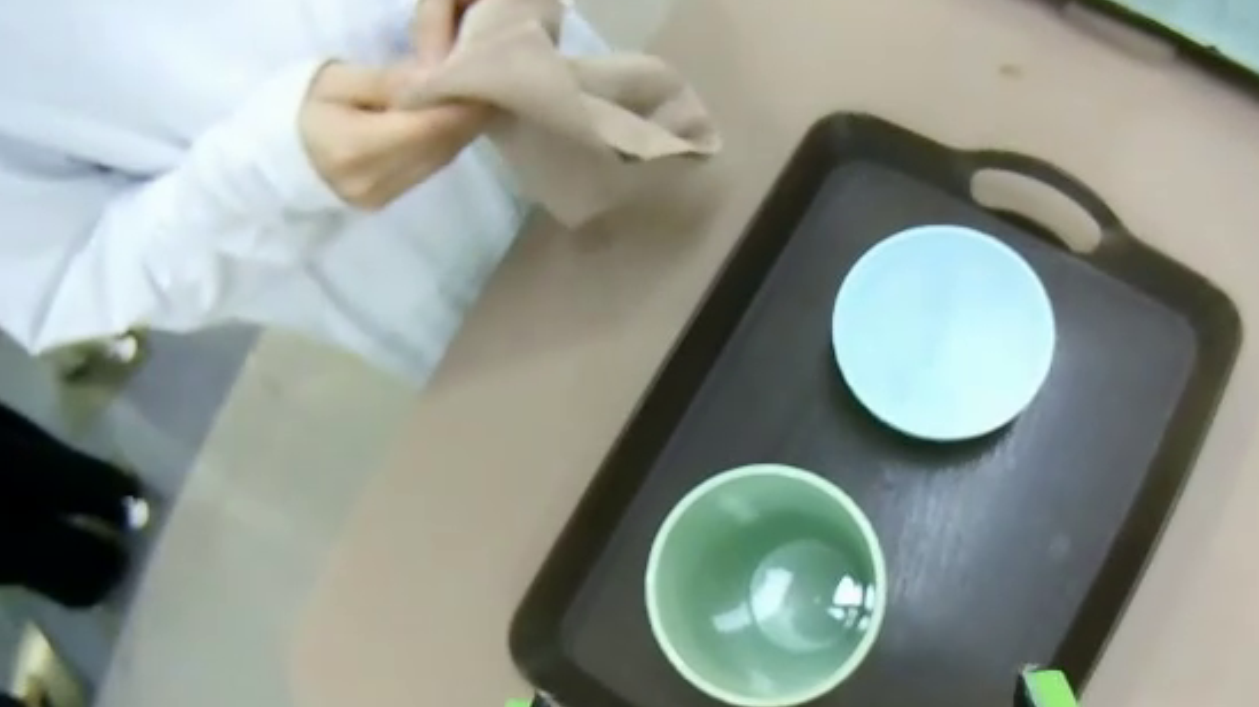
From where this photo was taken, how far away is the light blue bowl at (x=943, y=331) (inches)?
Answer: 16.1 in, roughly.
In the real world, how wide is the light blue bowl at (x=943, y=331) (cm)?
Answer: 11.4 cm wide.
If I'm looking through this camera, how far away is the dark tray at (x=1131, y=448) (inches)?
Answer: Roughly 17.0 in.
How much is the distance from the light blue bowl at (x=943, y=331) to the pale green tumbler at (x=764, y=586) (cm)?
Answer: Looks like 16.5 cm.
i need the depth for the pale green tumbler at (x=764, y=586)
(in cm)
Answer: The camera is 44.8 cm from the pale green tumbler at (x=764, y=586).
